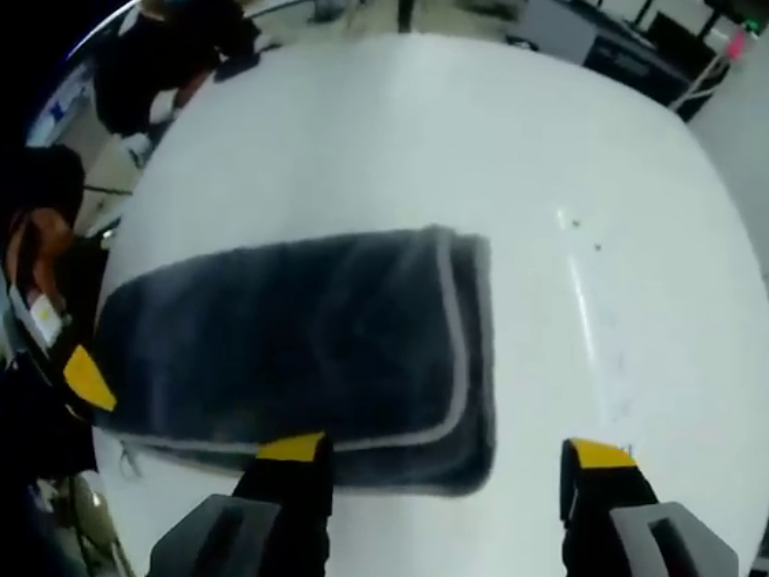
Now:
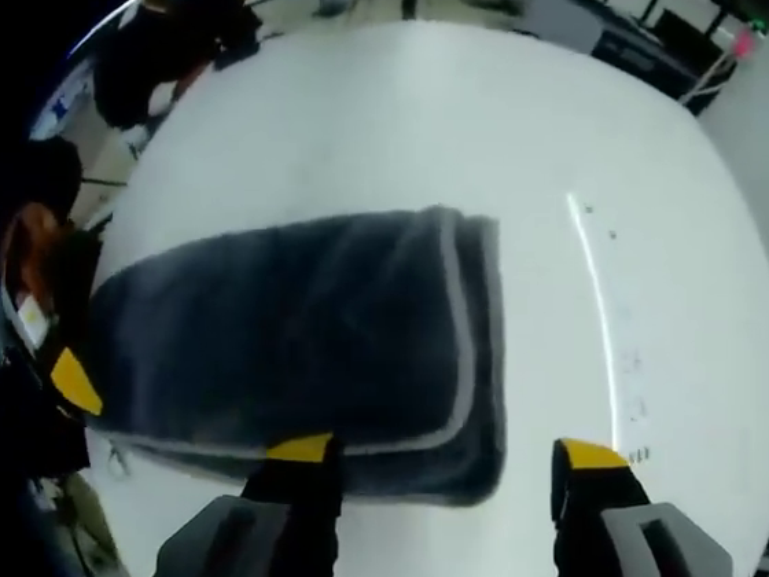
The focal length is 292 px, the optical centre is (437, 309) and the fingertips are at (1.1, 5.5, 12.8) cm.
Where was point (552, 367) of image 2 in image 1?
[540, 370]
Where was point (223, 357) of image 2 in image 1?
[238, 364]
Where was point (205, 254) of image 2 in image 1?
[218, 267]
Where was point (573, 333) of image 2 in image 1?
[559, 338]
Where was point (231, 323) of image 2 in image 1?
[245, 332]
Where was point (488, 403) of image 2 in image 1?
[480, 402]
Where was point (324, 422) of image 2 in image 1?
[329, 420]
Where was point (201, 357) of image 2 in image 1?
[217, 364]
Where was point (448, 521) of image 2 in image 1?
[442, 510]
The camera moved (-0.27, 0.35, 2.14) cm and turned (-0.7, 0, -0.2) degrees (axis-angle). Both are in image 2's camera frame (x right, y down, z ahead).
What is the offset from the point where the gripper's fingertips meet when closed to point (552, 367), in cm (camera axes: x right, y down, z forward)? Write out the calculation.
Match in image 1: (540, 370)
Lens distortion: too large to triangulate
Depth ≈ 19.3 cm
Right of the camera ≈ 8.2 cm
Down from the camera ≈ 4.1 cm
From the fingertips = (right, down, depth) - fingertips = (8.2, 4.1, 19.3) - (1.1, 5.5, 12.8) = (7.1, -1.4, 6.5) cm
Between the fingers? no
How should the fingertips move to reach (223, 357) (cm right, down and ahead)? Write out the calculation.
Match in image 1: (238, 364)
Lens distortion: too large to triangulate
Depth ≈ 14.0 cm
Right of the camera ≈ -13.0 cm
Down from the camera ≈ 2.9 cm
From the fingertips = (right, down, depth) - fingertips = (-13.0, 2.9, 14.0) - (1.1, 5.5, 12.8) = (-14.1, -2.6, 1.2) cm
Between the fingers? no
